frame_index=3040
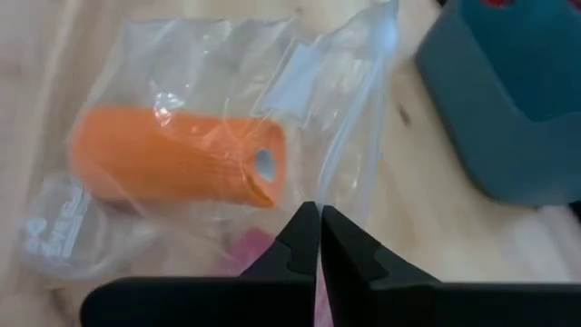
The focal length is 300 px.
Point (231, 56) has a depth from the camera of 26.1 cm.
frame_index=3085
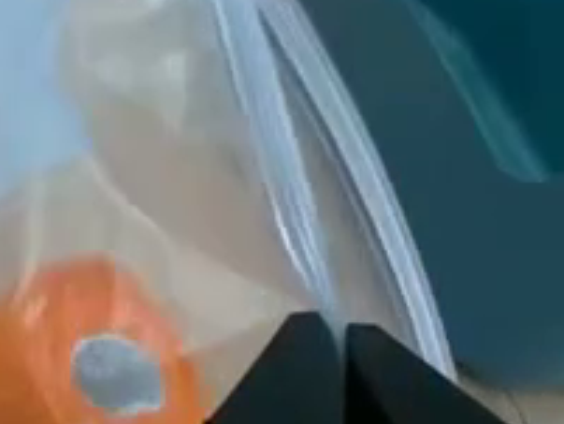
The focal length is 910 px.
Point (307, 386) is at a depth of 8.5 cm.
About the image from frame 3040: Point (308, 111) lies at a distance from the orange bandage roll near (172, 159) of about 14.5 cm.
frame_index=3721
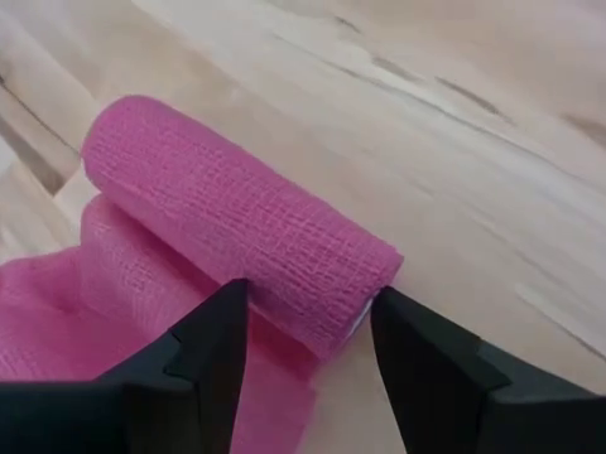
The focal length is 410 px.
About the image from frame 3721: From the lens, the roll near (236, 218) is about 10.8 cm away.
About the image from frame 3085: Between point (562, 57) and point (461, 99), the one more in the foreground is point (461, 99).
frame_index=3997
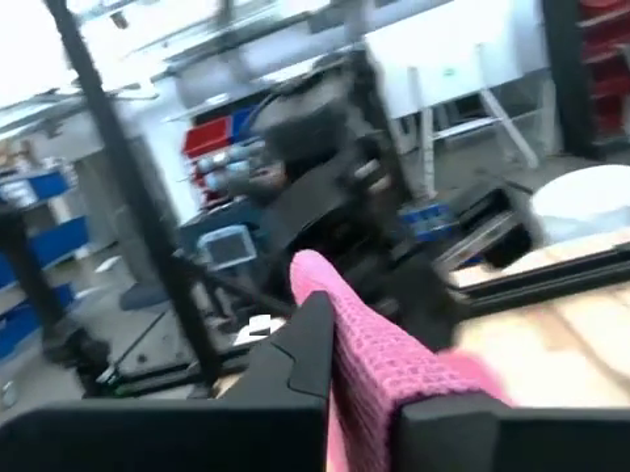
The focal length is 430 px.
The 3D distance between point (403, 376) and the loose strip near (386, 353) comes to 0.8 cm.
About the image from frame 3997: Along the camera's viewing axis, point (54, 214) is 375.5 cm out.
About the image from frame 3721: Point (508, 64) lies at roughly 14.4 cm from the camera.
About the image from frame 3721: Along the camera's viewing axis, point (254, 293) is 10.8 cm out.
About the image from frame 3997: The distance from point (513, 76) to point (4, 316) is 496.7 cm.
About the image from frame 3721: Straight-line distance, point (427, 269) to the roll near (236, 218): 6.4 cm.
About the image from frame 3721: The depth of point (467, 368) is 6.6 cm.
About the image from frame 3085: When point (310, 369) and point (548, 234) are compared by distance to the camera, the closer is point (310, 369).
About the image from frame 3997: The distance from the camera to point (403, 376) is 6.6 cm.
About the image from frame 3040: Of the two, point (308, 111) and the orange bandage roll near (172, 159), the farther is point (308, 111).
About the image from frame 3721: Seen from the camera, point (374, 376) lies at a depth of 12.7 cm.
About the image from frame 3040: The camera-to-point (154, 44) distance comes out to 23.6 cm.
